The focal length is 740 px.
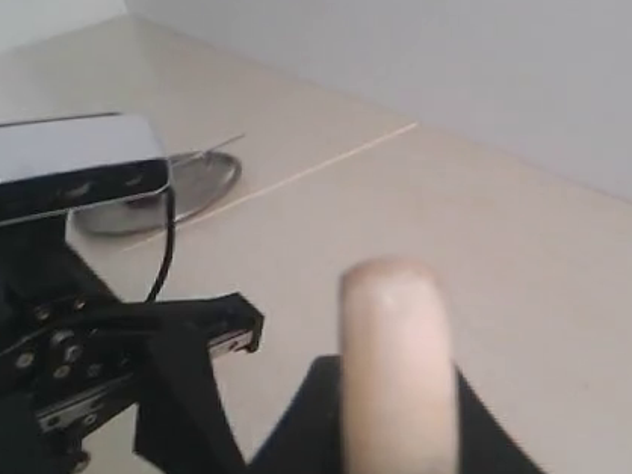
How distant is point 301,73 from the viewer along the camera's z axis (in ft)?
3.91

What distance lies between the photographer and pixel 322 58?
3.598ft

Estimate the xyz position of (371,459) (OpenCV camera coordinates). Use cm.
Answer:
(0.6, 2.3, 8.0)

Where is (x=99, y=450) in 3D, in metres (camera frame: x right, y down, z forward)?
(-0.152, 0.151, 0.551)

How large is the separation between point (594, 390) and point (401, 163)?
0.41 meters

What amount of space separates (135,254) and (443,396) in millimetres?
748

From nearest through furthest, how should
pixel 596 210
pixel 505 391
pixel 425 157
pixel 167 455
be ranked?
pixel 167 455, pixel 505 391, pixel 596 210, pixel 425 157

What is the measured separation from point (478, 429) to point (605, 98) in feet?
1.95

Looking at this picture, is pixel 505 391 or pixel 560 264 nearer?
pixel 505 391

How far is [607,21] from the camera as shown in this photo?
58.3 centimetres

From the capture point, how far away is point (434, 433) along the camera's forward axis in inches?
3.17

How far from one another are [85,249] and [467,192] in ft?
1.38

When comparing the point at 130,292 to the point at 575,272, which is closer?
the point at 575,272

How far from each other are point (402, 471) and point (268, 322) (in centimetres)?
56.2

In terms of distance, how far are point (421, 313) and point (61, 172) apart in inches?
8.12

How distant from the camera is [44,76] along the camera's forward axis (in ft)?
5.31

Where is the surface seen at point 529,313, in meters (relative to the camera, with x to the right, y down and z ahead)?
(0.163, 0.058, 0.561)

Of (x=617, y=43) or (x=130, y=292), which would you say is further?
(x=130, y=292)

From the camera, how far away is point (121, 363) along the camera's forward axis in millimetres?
281

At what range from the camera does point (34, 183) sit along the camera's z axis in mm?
256

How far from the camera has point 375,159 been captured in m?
0.87

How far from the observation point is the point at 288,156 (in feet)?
3.07

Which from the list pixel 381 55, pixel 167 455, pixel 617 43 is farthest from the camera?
pixel 381 55
